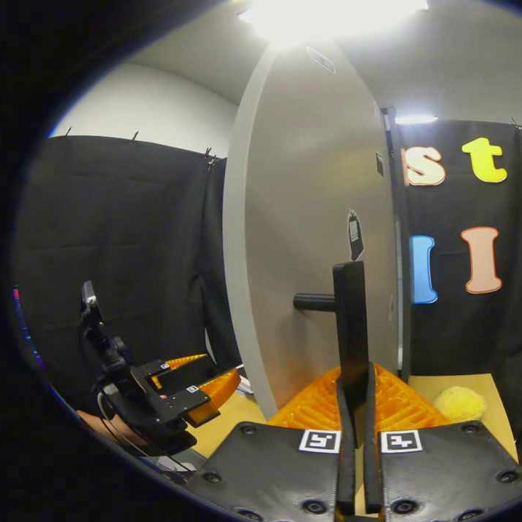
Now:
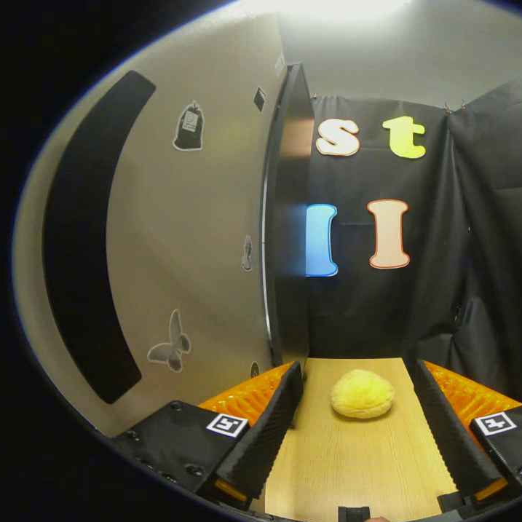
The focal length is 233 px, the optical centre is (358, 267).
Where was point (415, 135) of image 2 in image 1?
[494, 158]
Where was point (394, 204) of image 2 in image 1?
[485, 231]
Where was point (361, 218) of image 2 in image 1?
[456, 246]
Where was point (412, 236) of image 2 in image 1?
[503, 261]
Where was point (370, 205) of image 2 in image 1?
[463, 233]
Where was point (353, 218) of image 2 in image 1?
[449, 247]
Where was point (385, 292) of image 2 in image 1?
[479, 314]
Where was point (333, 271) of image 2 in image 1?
[434, 298]
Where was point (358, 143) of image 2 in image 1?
[444, 171]
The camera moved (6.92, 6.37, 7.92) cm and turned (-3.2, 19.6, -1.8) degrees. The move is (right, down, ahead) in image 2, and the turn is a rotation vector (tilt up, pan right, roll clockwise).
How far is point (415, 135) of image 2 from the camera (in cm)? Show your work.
In image 1: (494, 158)
Lens distortion: too large to triangulate
Estimated depth ≈ 79.3 cm
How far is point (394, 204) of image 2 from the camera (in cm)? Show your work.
In image 1: (485, 231)
Lens distortion: too large to triangulate
Estimated depth ≈ 79.7 cm
